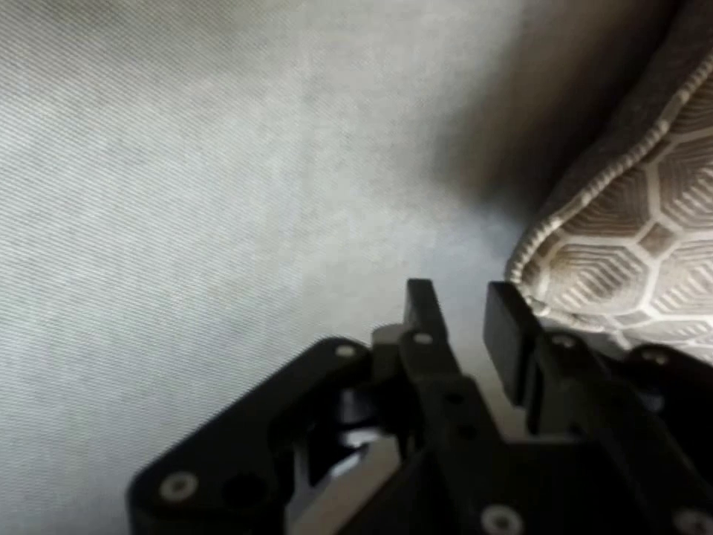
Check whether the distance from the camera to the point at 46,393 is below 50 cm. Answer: Yes
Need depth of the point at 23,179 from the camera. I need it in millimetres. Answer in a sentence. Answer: In this image, the depth of the point at 23,179 is roughly 169 mm.
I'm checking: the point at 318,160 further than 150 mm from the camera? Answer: Yes
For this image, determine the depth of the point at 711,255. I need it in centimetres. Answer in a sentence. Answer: From where the picture was taken, the point at 711,255 is about 22.6 cm away.
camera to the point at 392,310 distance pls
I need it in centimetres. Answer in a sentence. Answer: The z-distance from the camera to the point at 392,310 is 27.7 cm.
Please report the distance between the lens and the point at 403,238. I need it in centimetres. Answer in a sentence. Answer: The z-distance from the camera to the point at 403,238 is 26.5 cm.
